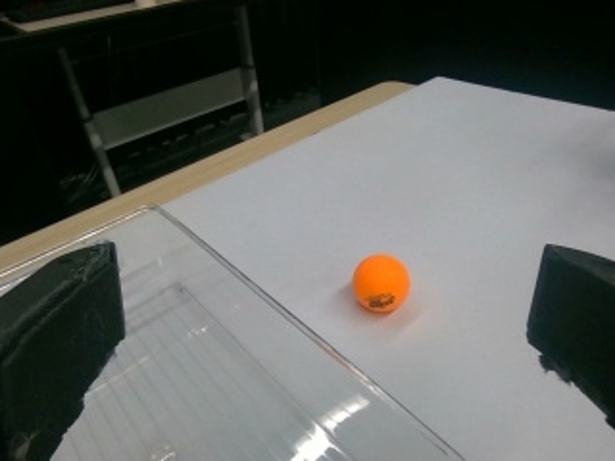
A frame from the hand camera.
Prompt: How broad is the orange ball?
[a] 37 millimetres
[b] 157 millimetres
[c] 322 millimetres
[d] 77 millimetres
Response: [a] 37 millimetres

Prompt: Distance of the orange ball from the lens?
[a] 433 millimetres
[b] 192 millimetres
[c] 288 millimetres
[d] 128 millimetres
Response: [c] 288 millimetres

